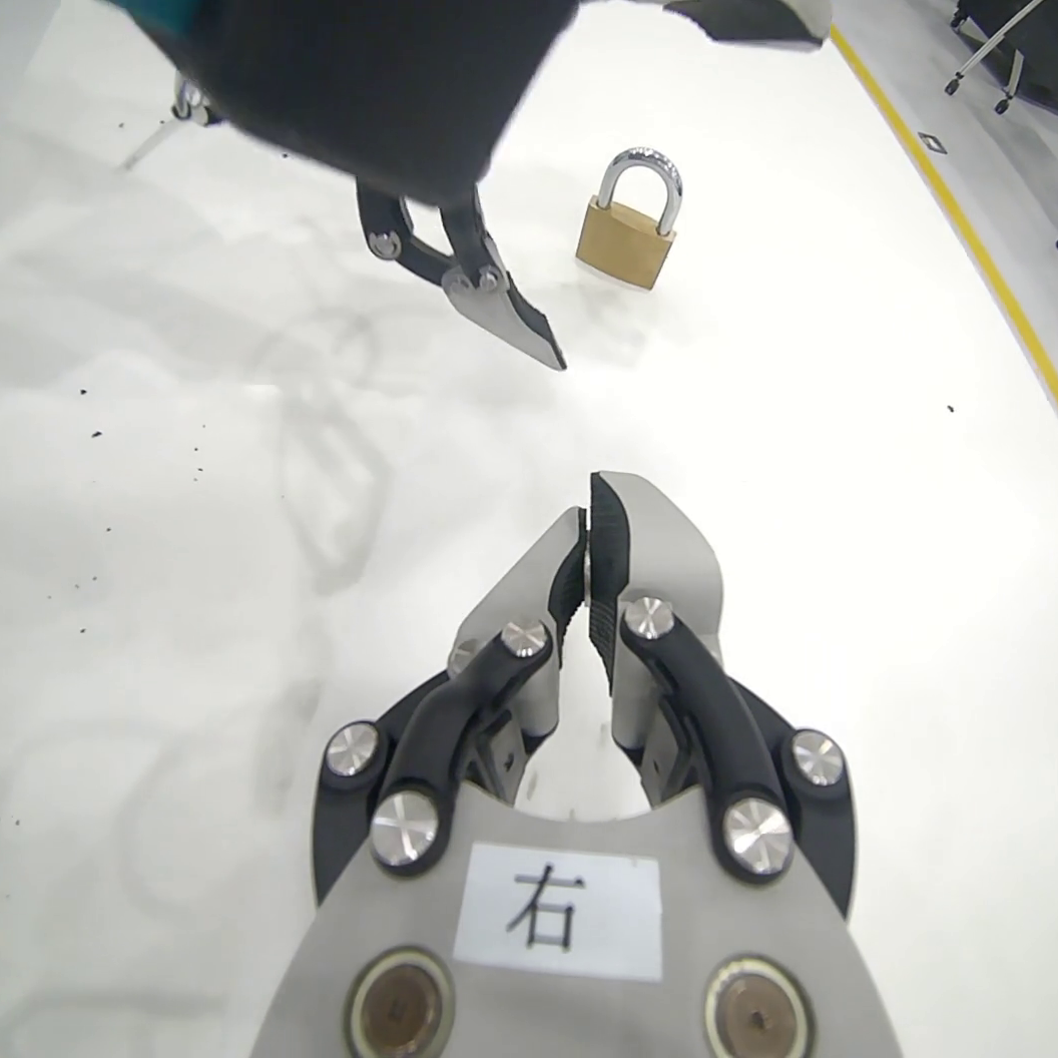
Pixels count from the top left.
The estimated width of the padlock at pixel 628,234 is 1.7 in.
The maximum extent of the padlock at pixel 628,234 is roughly 2.4 in.
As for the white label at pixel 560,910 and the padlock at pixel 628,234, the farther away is the padlock.
